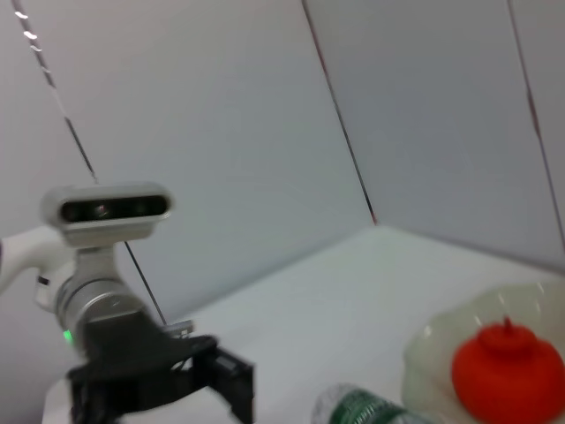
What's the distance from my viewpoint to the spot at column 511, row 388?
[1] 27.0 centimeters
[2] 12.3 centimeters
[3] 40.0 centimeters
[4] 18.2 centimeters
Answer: [3] 40.0 centimeters
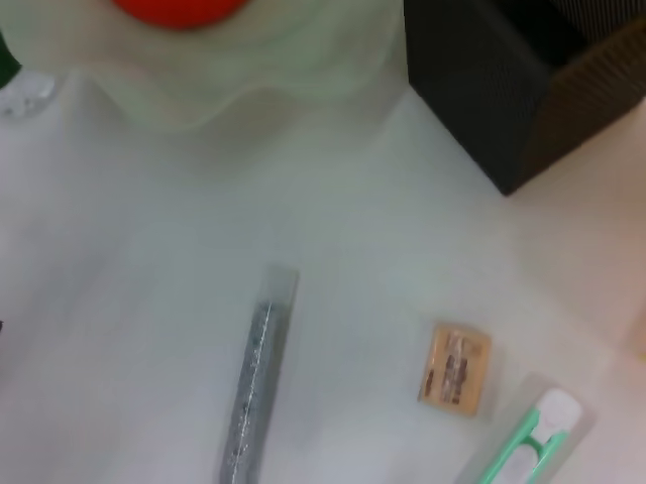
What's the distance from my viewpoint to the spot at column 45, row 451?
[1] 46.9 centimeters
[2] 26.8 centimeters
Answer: [2] 26.8 centimeters
